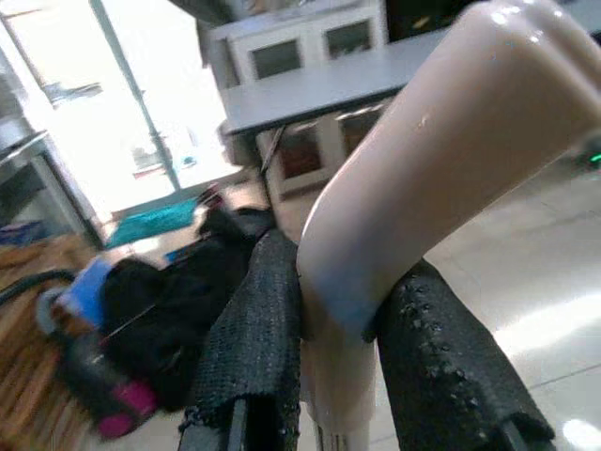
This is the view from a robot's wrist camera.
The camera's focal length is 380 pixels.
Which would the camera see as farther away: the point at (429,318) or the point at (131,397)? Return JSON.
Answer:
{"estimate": "point at (131,397)"}
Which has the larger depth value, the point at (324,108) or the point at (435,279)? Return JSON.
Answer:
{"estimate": "point at (324,108)"}
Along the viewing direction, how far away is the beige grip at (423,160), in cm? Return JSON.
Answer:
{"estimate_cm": 6.2}
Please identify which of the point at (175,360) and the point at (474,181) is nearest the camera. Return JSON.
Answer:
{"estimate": "point at (474,181)"}
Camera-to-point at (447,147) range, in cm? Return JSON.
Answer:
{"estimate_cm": 6.0}
